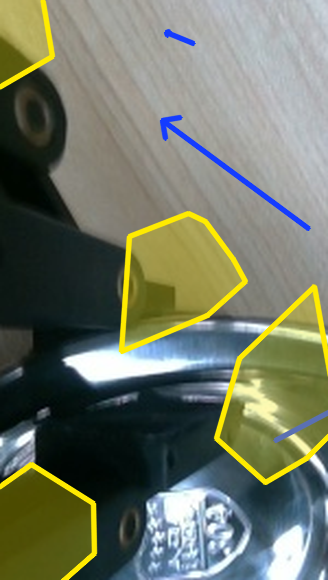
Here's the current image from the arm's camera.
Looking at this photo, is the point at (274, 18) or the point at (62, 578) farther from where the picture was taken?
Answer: The point at (274, 18)
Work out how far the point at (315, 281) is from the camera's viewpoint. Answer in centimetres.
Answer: 11.2 centimeters
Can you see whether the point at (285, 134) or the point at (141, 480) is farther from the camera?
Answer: The point at (285, 134)
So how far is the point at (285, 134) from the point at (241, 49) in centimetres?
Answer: 1.9 centimeters
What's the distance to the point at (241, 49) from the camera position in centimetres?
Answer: 10.4 centimeters
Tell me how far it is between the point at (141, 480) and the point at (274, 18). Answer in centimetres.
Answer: 9.5 centimeters
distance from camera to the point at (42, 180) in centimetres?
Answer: 6.8 centimeters
